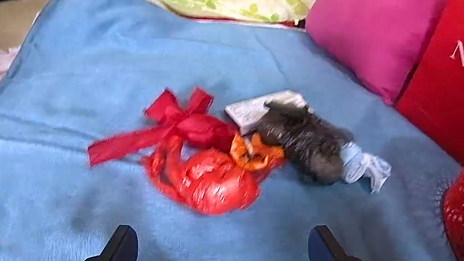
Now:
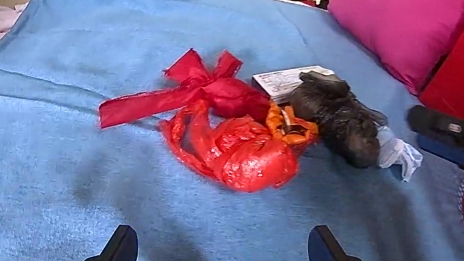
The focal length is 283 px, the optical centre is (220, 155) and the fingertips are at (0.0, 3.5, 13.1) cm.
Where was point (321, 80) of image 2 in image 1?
[282, 108]
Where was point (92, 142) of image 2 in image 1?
[84, 178]
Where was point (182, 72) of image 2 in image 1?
[159, 111]
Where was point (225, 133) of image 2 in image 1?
[194, 165]
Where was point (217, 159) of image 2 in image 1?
[188, 188]
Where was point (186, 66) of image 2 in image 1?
[162, 105]
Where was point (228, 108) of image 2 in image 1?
[200, 141]
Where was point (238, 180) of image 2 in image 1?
[205, 205]
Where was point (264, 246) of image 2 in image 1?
out of view
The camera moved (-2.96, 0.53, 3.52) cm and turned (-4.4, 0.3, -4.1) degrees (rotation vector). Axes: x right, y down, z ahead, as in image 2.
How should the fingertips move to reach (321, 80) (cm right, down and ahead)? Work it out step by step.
Match in image 1: (282, 108)
Lens distortion: too large to triangulate
Depth: about 28.0 cm
Right of the camera: about 10.8 cm
Down from the camera: about -7.9 cm
Offset = (right, down, depth) - fingertips = (10.8, -7.9, 28.0) - (0.0, 3.5, 13.1) = (10.8, -11.4, 14.9) cm
Between the fingers? no
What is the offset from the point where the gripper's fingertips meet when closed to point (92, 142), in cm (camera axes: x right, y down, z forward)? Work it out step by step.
Match in image 1: (84, 178)
Lens distortion: too large to triangulate
Depth: about 24.4 cm
Right of the camera: about -11.9 cm
Down from the camera: about -1.2 cm
Offset = (right, down, depth) - fingertips = (-11.9, -1.2, 24.4) - (0.0, 3.5, 13.1) = (-11.9, -4.7, 11.3) cm
Between the fingers? no
